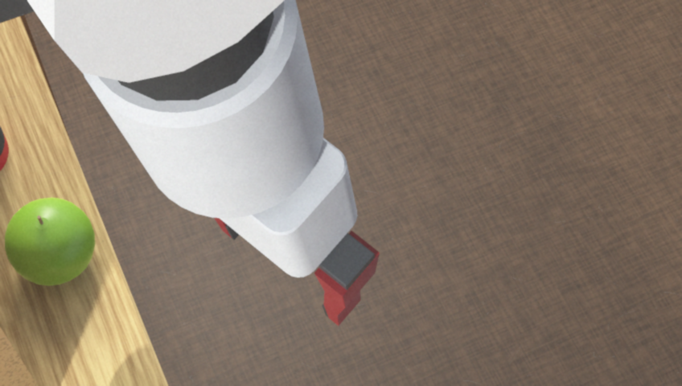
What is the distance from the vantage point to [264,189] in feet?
1.179

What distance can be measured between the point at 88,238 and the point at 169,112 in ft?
1.989

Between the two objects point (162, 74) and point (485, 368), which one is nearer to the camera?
point (162, 74)

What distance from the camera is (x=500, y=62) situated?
1975 millimetres

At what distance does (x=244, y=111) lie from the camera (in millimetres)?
308

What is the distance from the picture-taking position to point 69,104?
192.1 cm

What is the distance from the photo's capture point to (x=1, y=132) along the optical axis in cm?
95.0

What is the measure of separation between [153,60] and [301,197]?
0.134 meters

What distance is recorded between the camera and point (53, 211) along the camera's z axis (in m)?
0.880

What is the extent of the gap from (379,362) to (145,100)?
1.444 m

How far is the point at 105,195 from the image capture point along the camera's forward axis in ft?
6.047

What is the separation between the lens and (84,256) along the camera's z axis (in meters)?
0.887

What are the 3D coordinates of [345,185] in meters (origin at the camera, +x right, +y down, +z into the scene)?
(0.001, -0.003, 0.389)

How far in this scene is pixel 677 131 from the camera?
1.916m

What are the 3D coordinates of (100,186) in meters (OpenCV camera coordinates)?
(-0.380, -0.011, 1.850)

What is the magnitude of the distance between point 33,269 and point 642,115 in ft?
4.243

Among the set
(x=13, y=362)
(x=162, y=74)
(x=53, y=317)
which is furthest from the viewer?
(x=53, y=317)

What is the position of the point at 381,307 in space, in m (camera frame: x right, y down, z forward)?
(0.061, 0.172, 1.761)

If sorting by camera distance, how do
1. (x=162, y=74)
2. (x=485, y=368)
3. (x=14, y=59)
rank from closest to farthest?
(x=162, y=74)
(x=14, y=59)
(x=485, y=368)

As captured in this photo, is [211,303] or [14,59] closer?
[14,59]

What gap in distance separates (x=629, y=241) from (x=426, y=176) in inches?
13.01

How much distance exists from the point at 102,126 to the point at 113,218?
0.170 meters

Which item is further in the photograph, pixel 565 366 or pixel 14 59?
pixel 565 366
